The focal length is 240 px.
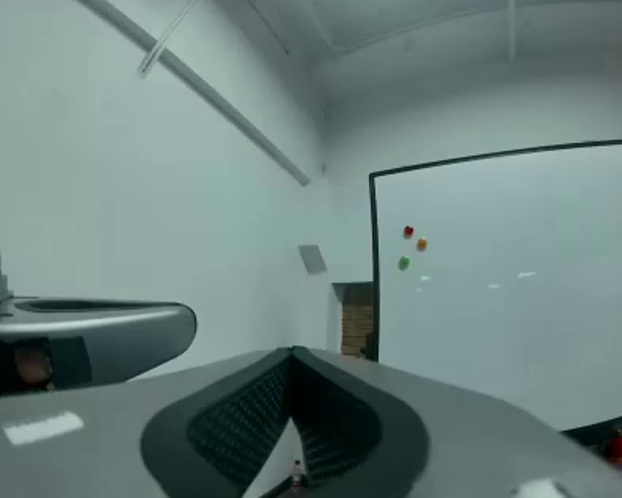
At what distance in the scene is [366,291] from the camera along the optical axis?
1613 millimetres

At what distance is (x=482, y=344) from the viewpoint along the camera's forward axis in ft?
1.83

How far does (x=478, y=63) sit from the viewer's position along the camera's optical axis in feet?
4.62

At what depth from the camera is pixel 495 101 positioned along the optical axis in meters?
1.30

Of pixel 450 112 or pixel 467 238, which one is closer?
pixel 467 238

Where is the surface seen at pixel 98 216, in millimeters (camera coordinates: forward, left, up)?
(585, 667, 95)

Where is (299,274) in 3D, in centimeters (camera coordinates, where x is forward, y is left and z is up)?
(153.6, 7.6, -16.4)

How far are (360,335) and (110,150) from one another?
1.65m

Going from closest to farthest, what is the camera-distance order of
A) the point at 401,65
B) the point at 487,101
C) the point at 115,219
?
the point at 115,219
the point at 487,101
the point at 401,65

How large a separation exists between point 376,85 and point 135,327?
93.05 inches

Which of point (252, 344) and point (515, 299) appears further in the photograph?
point (252, 344)

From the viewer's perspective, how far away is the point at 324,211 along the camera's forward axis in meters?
1.60

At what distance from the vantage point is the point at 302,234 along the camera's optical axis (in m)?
1.59

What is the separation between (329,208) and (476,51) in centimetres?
177.8

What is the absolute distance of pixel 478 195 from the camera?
2.180ft

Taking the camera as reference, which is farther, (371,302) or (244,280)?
(371,302)

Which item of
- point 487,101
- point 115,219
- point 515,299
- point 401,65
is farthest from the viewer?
point 401,65

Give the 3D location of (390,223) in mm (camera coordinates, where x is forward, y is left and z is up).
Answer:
(778, -268, 83)

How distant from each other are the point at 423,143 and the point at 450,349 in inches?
56.58

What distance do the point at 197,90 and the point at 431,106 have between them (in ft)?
5.39

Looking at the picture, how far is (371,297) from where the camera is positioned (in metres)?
1.58

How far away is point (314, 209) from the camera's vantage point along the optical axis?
62.92 inches

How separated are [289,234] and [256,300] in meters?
0.49
